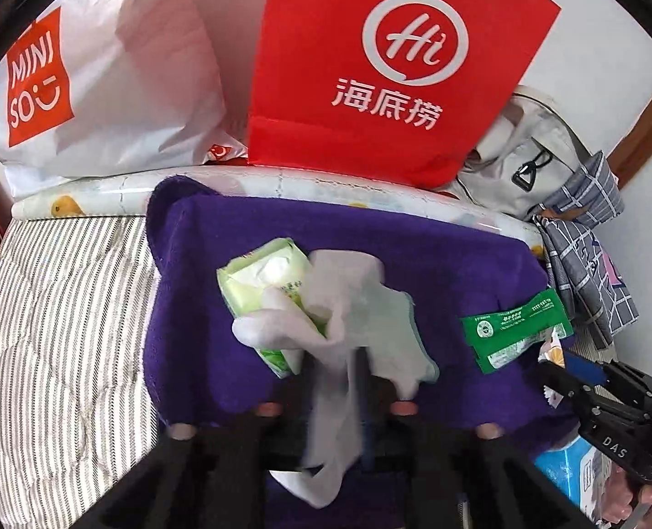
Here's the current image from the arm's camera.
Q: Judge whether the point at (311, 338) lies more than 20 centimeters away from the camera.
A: no
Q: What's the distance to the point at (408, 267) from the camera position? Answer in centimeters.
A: It's about 22.3 centimeters away.
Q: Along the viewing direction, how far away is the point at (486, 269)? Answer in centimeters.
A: Roughly 24.3 centimeters from the viewpoint.
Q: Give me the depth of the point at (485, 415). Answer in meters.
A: 0.170 meters from the camera.
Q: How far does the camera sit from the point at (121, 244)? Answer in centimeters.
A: Approximately 17.9 centimeters.
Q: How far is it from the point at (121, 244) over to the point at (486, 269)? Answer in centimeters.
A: Looks like 32.6 centimeters.
